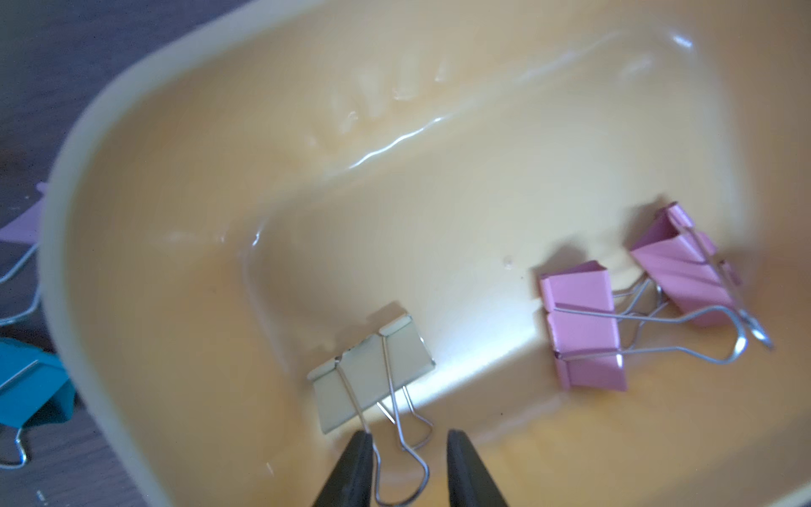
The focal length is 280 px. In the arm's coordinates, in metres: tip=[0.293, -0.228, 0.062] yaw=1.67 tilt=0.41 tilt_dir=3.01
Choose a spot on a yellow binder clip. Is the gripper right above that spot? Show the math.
Yellow binder clip: at (373, 373)
Going straight down, the gripper lands at: (399, 393)
Gap right in the image ≈ -0.011 m
Gap up in the image ≈ 0.006 m
Image right, in the arm's axes = (cos(yaw), sin(yaw)) = (cos(1.67), sin(1.67)) = (-0.099, 0.995)
Image up, in the arm's axes = (-sin(yaw), cos(yaw)) = (-0.995, -0.099)
Move = gap right × image right + gap up × image up = -0.011 × (-0.099, 0.995) + 0.006 × (-0.995, -0.099) = (-0.005, -0.012) m
Goal = tip + move = (0.293, -0.228) + (-0.005, -0.012) = (0.288, -0.240) m
Length of the move = √((-0.005)² + (-0.012)²) = 0.013 m
Lined up (within 0.02 m)? 0.013 < 0.02, so yes
